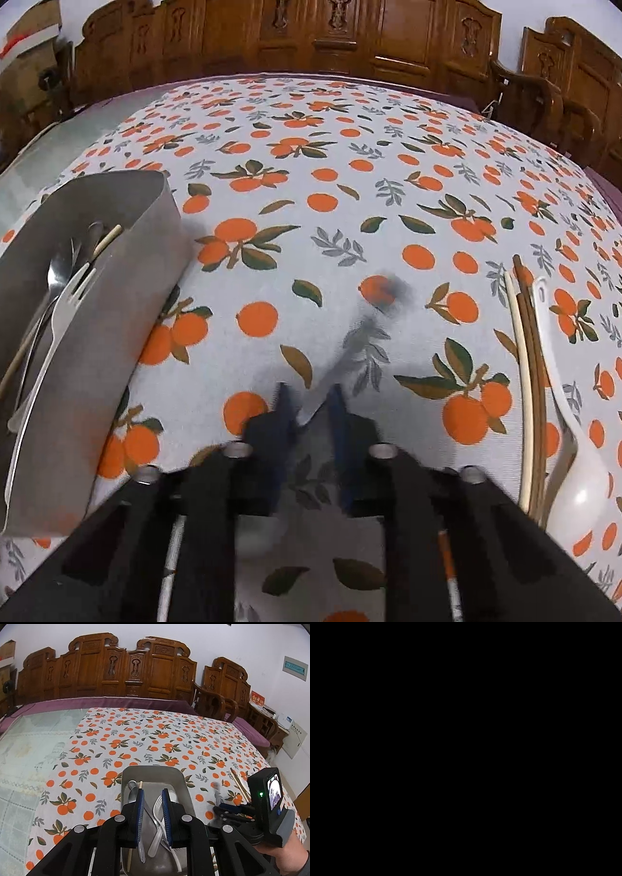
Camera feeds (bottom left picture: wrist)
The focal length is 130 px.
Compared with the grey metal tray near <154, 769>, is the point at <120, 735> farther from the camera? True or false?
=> True.
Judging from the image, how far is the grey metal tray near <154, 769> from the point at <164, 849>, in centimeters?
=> ~16.1 centimeters.
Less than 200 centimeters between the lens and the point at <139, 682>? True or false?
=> True.
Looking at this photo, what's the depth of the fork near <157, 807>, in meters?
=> ~0.245 meters.
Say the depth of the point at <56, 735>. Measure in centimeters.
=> ~39.0 centimeters.
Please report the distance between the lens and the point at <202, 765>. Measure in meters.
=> ~0.381 meters.
